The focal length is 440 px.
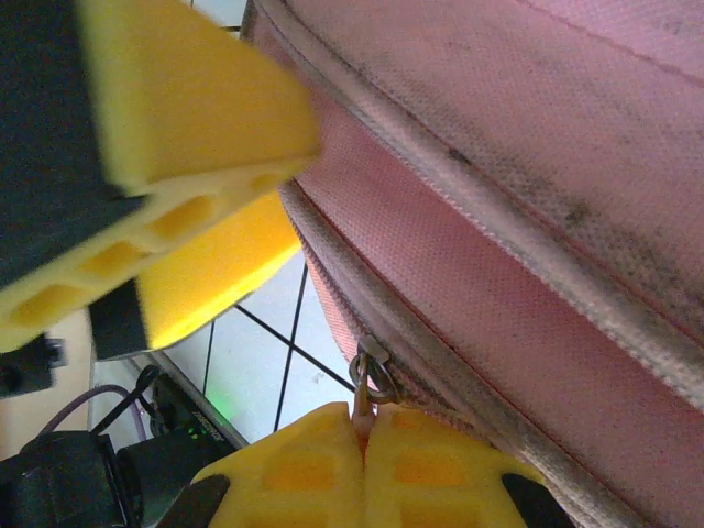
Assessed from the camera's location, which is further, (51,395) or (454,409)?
(51,395)

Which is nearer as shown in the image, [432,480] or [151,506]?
[432,480]

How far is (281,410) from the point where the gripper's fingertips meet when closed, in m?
0.23

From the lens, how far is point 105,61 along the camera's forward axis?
0.05 m

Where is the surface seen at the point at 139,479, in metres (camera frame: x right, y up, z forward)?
(-0.159, -0.157, 0.322)

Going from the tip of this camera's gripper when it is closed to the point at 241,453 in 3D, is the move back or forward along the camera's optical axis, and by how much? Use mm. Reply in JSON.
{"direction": "back", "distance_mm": 22}

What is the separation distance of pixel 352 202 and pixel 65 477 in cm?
31.5

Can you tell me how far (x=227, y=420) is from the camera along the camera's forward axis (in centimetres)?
36.1

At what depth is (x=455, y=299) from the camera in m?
0.08

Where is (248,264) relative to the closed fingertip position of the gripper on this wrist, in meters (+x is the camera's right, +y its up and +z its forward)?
(-0.034, 0.036, 0.039)

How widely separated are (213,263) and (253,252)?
0.040ft

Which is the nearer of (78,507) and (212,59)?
(212,59)

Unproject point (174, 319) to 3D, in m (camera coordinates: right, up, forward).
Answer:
(-0.053, -0.015, 0.130)

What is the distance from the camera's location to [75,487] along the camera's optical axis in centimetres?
28.5

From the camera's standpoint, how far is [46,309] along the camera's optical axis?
6.4 cm

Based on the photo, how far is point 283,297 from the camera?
29.7cm

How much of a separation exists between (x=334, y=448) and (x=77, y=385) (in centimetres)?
65.9

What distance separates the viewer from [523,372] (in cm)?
7.3

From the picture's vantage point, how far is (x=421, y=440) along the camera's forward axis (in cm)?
7.3

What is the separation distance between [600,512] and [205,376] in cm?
36.0

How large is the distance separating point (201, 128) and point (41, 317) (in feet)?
0.12

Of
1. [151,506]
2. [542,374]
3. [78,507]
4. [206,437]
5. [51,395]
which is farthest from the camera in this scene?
[51,395]

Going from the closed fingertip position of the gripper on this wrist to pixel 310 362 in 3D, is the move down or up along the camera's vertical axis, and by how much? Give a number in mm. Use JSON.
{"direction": "down", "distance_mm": 26}

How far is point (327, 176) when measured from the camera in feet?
0.29

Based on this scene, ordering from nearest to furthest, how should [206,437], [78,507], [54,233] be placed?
1. [54,233]
2. [78,507]
3. [206,437]

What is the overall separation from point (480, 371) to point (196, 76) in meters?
0.07

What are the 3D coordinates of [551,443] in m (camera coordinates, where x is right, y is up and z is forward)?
(0.032, -0.028, 0.069)
